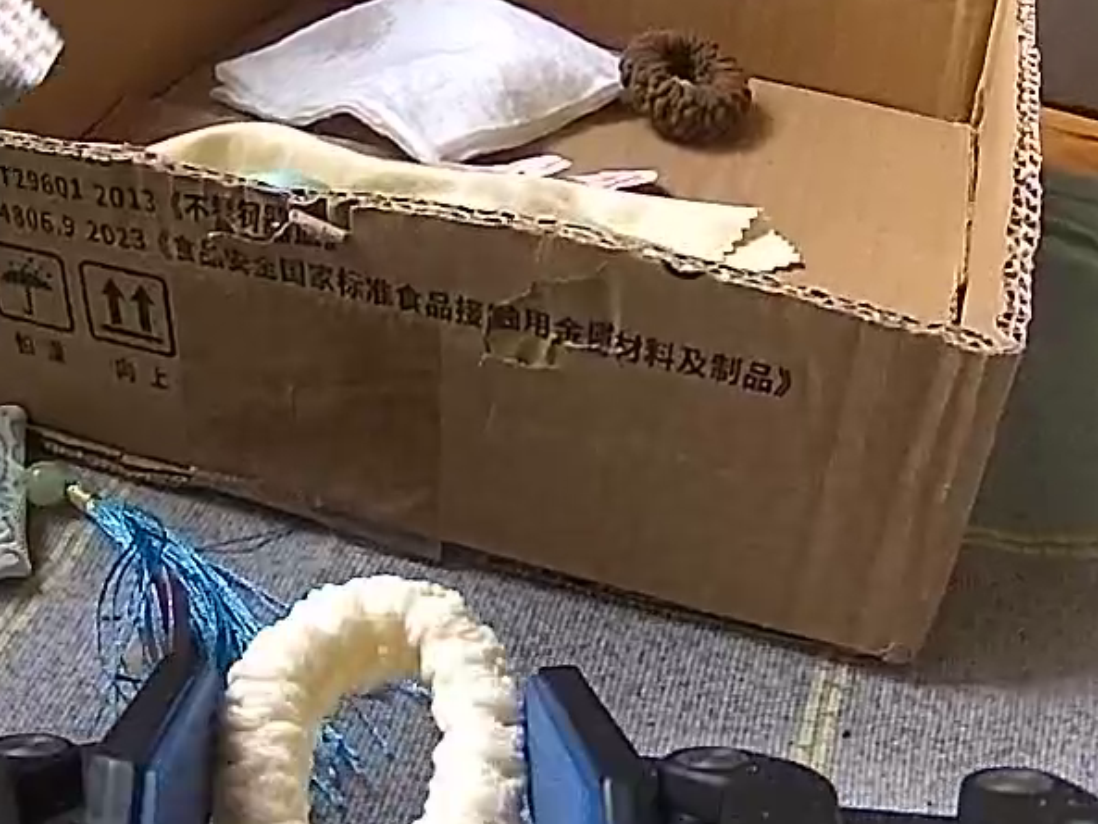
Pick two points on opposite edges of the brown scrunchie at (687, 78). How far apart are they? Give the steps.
True size ≈ 4.3 cm
Opposite edges: (637, 39), (739, 141)
Size in the image = √((739 - 637)² + (141 - 39)²) = 144 px
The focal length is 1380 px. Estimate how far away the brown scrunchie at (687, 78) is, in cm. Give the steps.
Distance = focal length · true size / size in the image = 1380 · 4.3 / 144 = 41.2 cm
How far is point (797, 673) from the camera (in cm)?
25.0
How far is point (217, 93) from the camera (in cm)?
40.7
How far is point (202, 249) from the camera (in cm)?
25.2
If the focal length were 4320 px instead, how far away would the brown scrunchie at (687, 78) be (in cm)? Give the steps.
Distance = focal length · true size / size in the image = 4320 · 4.3 / 144 = 129.0 cm
